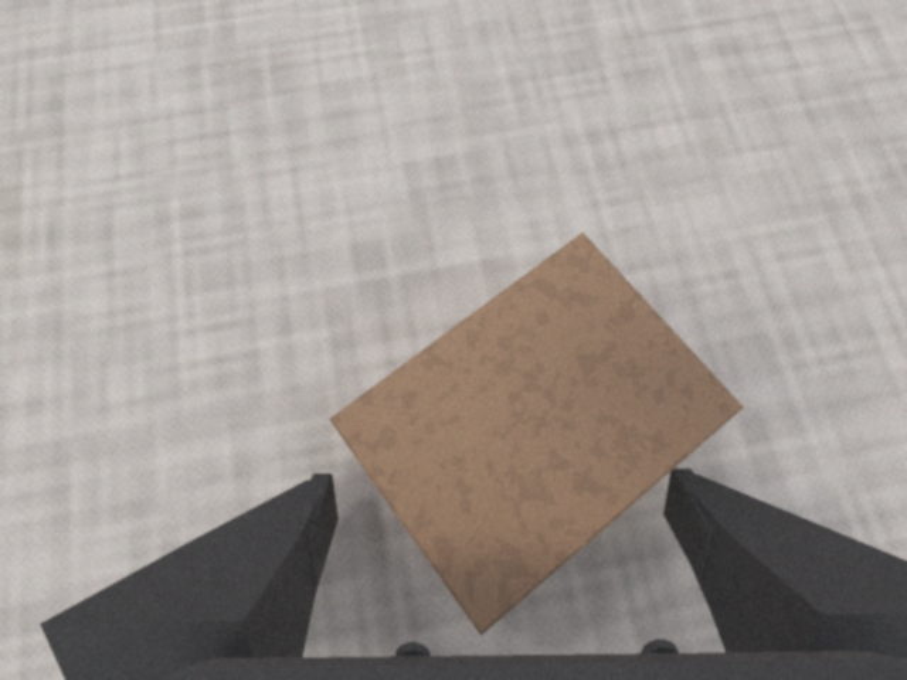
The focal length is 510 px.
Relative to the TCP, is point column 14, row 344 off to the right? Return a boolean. False
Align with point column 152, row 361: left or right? Left
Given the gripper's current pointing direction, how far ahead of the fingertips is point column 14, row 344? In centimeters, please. Approx. 3.5 centimeters
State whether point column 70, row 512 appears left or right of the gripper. Left
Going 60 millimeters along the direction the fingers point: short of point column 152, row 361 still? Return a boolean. False
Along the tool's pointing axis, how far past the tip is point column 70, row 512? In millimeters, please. Approx. 6 millimeters
